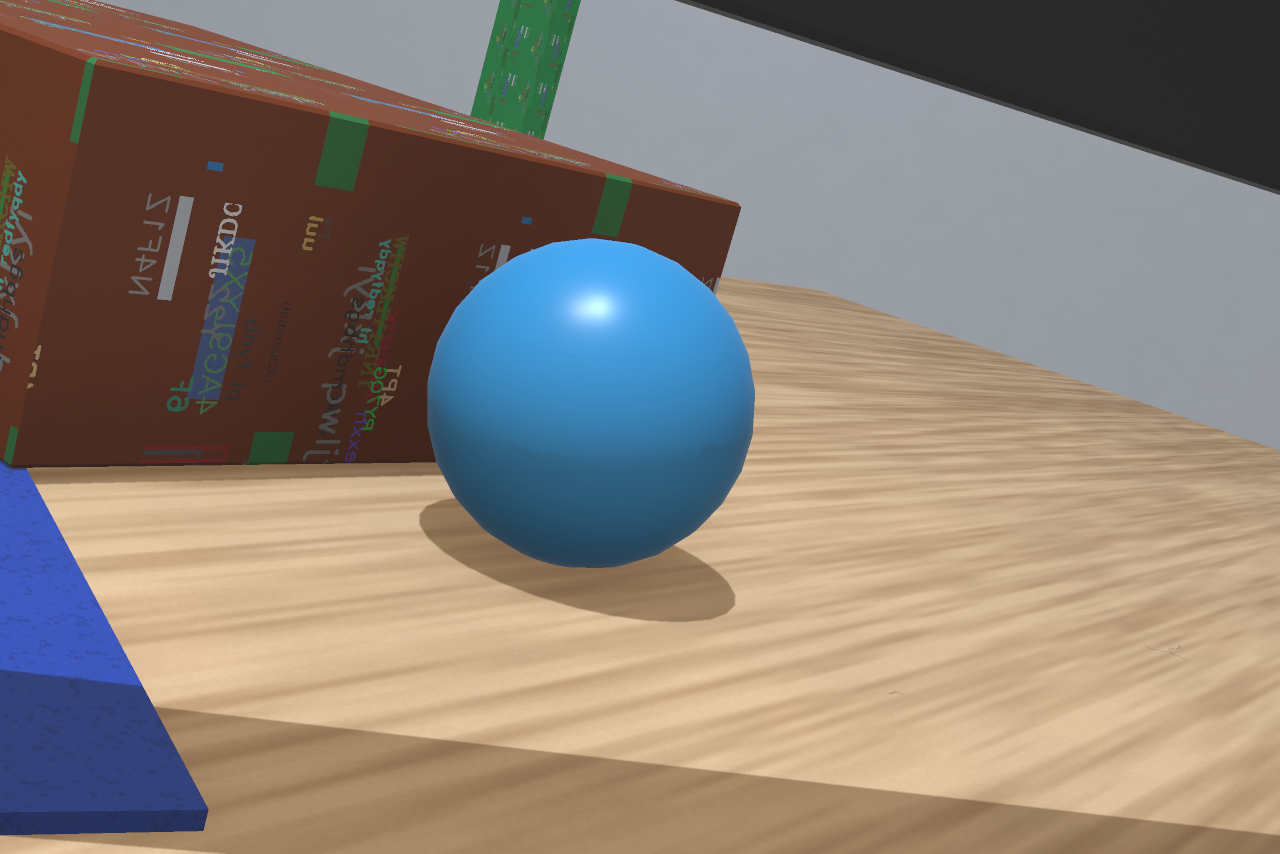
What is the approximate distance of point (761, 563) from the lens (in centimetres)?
31.0

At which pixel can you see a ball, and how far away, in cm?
(590, 403), 24.1 cm

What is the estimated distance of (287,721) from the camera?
0.183 metres

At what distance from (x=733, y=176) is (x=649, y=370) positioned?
3006 mm

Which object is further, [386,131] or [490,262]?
[490,262]

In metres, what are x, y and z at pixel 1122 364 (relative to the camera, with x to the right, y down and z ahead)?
(0.996, -0.129, 3.208)

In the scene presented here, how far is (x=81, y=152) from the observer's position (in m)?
0.223

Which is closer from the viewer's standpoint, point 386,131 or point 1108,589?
point 386,131

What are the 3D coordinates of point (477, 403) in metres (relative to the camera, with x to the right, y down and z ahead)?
(-0.026, -0.004, 0.247)

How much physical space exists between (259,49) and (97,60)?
0.742 ft

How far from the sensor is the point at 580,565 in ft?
0.859

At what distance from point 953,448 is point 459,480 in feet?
0.969

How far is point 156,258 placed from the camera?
239 mm

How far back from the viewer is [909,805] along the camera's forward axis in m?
0.211

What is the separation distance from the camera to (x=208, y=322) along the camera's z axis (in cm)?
25.1

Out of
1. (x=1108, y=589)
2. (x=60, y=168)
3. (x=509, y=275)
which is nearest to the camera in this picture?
(x=60, y=168)

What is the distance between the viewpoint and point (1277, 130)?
163 mm
